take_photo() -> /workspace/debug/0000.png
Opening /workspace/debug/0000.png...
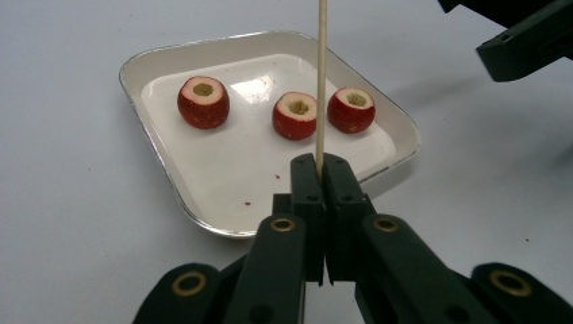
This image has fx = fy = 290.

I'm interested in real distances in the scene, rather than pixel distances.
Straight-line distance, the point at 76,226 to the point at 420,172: 19 cm.
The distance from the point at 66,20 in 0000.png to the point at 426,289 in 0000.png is 30 cm.
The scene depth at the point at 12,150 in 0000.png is 15 cm.
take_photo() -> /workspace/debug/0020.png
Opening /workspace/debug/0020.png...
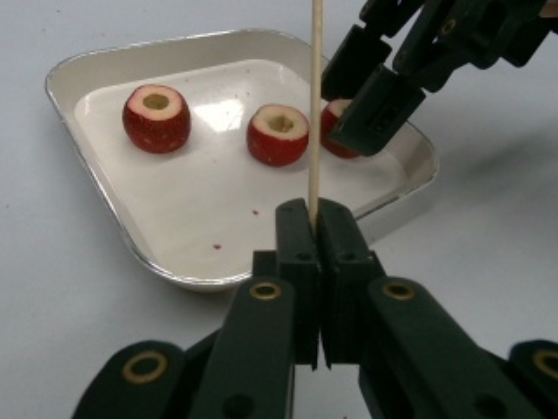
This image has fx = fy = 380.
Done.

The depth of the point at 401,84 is 15 cm.
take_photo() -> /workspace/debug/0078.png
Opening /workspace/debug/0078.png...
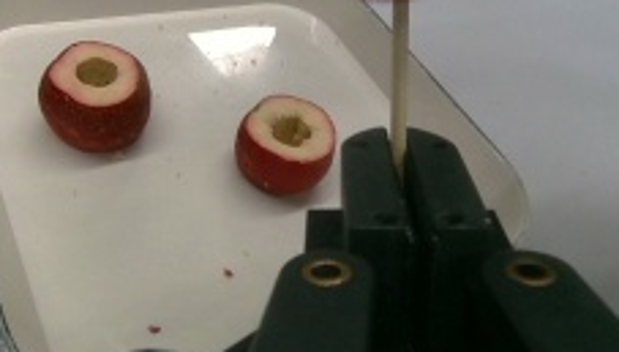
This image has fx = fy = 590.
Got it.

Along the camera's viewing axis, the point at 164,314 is 15 cm out.
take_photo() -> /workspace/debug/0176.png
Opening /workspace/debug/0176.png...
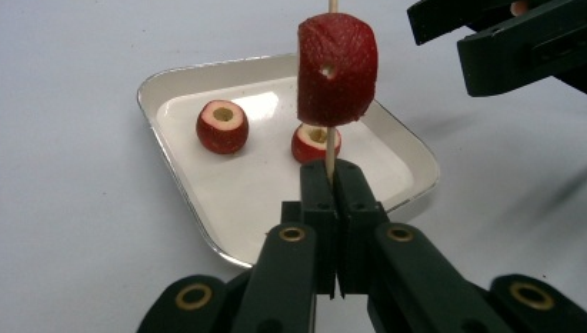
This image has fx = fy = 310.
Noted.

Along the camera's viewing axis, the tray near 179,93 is 21 cm out.
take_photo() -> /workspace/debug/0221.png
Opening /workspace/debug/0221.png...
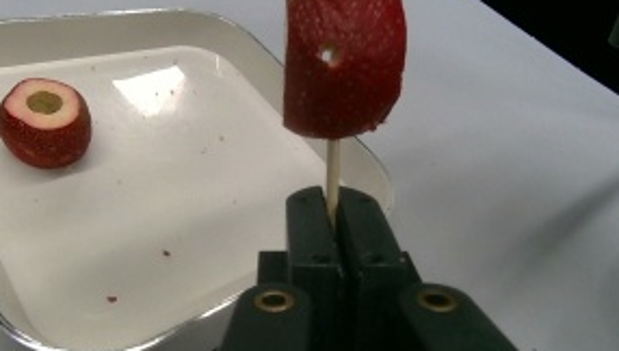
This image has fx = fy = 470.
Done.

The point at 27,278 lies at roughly 13 cm from the camera.
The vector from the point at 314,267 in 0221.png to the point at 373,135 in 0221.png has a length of 18 cm.
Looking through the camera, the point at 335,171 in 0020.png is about 19 cm away.
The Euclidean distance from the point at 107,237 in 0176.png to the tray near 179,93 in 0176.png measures 11 cm.
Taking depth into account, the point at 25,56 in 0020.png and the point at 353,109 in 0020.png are 19 cm apart.
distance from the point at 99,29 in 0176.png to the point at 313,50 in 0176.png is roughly 26 cm
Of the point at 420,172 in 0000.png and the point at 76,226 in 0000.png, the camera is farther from the point at 420,172 in 0000.png.
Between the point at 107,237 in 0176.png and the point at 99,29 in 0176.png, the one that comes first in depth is the point at 107,237 in 0176.png.
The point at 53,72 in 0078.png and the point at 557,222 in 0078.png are 17 cm apart.
